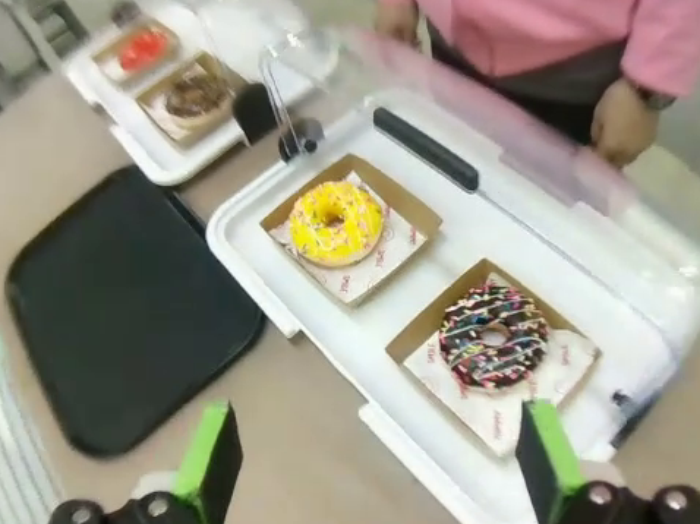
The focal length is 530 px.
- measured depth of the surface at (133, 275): 628 mm
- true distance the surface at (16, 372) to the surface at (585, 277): 686 mm
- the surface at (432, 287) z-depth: 495 mm
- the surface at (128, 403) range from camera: 528 mm
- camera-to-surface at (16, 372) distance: 604 mm
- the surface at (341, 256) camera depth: 508 mm
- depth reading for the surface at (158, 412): 510 mm
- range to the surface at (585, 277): 457 mm
